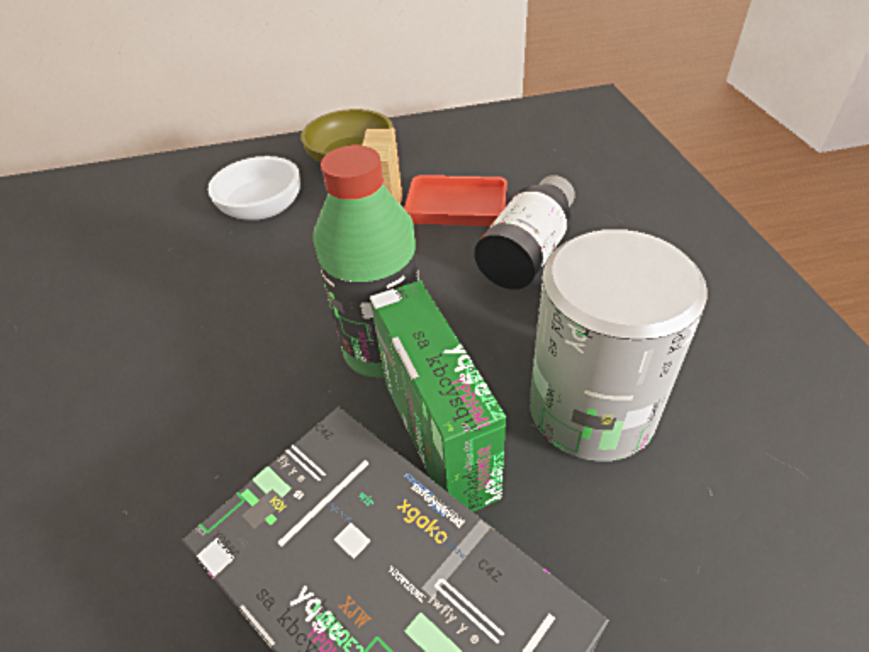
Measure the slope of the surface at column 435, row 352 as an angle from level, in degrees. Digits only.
0
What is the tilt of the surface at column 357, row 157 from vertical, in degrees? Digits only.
90
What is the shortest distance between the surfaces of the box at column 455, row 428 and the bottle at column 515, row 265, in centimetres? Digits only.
9
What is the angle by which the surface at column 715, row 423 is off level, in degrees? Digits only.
0
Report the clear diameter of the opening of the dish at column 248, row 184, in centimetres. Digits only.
7
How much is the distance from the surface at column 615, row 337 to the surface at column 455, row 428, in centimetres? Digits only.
8
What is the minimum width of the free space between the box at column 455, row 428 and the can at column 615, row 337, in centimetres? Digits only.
4
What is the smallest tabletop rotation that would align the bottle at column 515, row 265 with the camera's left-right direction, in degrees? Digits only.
60
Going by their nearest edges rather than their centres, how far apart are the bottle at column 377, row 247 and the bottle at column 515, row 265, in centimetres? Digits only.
6
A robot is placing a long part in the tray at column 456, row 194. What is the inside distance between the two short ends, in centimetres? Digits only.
8
